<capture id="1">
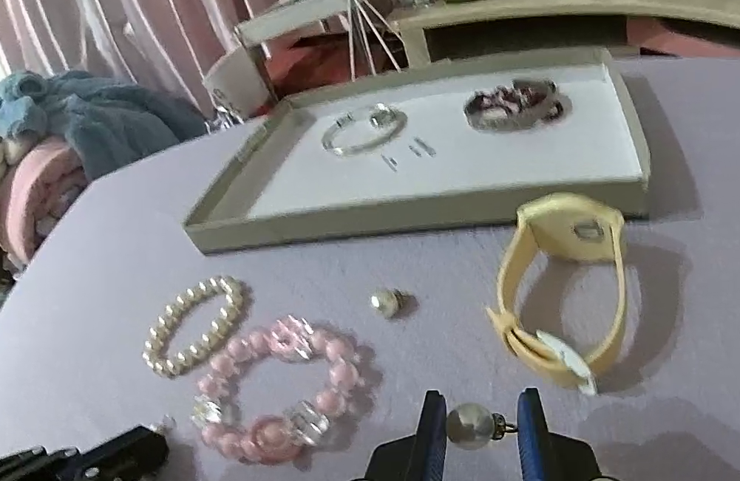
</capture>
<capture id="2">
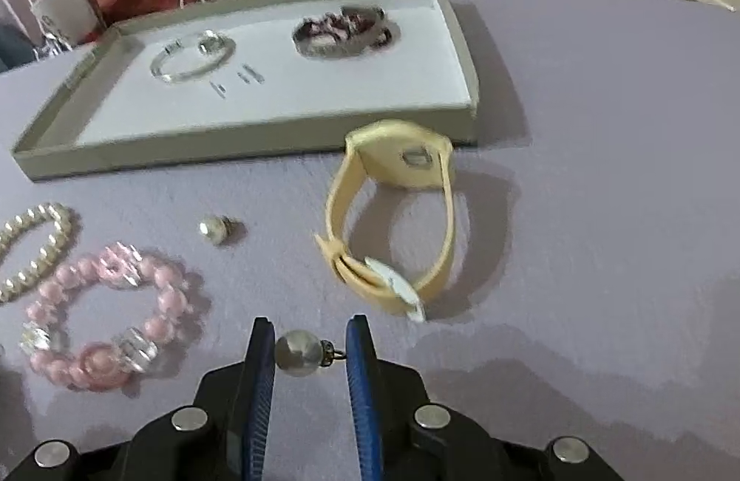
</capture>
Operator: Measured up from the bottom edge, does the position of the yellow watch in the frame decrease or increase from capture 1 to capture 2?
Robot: Increase
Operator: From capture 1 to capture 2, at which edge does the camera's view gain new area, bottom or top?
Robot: Bottom
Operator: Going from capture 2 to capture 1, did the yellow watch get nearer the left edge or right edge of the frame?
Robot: Right edge
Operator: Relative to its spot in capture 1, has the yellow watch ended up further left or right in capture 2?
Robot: Left
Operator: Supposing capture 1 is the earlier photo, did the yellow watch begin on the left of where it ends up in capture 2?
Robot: No
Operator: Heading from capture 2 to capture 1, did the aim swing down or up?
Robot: Up
